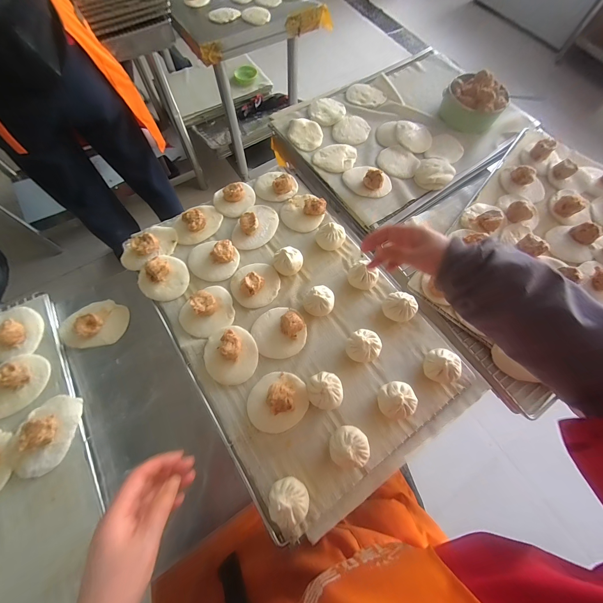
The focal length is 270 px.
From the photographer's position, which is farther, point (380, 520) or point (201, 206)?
point (201, 206)

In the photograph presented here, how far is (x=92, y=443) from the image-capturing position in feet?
1.428

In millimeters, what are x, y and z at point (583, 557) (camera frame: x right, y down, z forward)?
(987, 898, 929)

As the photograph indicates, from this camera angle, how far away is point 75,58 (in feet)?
2.044

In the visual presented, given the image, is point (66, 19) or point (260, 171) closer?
point (66, 19)

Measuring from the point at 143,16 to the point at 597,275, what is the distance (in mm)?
1422

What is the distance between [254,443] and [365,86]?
88.6cm

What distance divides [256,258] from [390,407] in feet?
1.166

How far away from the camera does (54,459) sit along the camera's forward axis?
0.398 m

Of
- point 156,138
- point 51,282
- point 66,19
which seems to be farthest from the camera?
point 51,282

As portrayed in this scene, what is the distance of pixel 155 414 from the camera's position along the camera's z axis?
0.444 meters

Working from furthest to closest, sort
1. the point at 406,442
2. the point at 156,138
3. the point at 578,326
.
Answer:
the point at 156,138 > the point at 406,442 > the point at 578,326

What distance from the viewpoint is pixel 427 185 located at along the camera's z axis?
0.594 metres

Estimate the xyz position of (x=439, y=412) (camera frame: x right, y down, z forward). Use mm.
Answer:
(223, 179, 428)

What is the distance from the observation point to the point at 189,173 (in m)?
1.449

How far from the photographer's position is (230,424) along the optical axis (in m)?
0.414

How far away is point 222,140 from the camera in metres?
1.389

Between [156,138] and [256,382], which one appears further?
[156,138]

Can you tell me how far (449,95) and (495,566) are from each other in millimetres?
880

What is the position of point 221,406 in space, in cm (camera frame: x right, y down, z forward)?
(-12.8, 16.8, 42.3)

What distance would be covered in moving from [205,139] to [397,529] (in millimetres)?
1716

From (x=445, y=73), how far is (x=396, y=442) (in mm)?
981

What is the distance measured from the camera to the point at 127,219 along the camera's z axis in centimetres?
115.9
